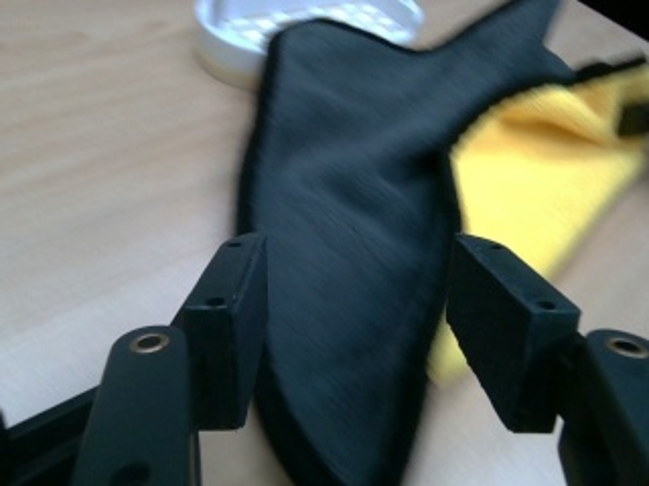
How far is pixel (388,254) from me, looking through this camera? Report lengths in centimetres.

About 19.6 centimetres.

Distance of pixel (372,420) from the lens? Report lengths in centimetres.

Its depth is about 15.0 centimetres.

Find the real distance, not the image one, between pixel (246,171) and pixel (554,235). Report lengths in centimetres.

Approximately 16.2 centimetres.

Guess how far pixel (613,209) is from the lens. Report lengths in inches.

It's roughly 10.5 inches from the lens.

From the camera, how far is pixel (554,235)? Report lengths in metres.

Depth: 0.231 metres.

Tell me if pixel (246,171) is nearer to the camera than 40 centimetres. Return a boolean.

True

